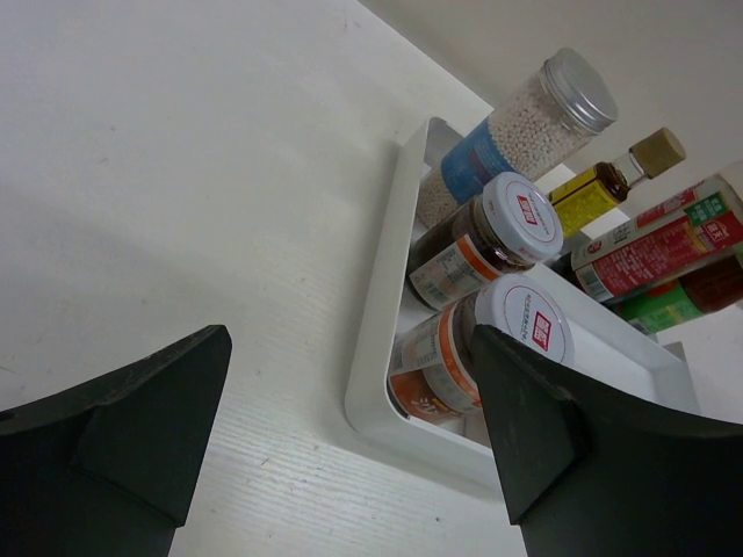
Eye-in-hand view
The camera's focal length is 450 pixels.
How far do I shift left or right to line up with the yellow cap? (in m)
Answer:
0.22 metres right
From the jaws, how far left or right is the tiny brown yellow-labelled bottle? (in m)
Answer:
0.19 metres right
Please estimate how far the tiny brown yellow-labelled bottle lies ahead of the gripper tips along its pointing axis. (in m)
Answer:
0.20 metres
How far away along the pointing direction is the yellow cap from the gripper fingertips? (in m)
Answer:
0.20 metres
